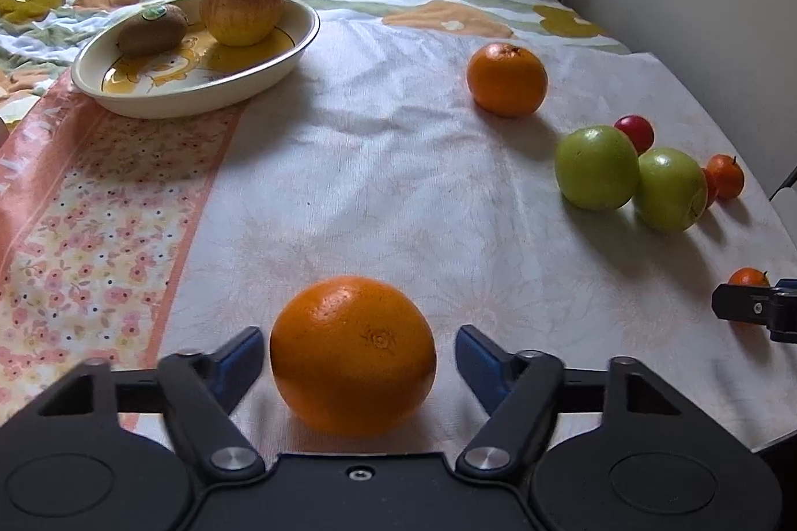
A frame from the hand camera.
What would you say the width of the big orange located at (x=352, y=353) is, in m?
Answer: 0.051 meters
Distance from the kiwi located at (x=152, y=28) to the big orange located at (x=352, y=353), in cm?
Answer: 32.7 centimeters
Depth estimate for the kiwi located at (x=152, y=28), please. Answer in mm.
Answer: 301 millimeters
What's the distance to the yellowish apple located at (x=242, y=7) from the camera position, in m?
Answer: 0.286 meters
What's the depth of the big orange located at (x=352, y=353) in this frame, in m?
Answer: 0.118 meters
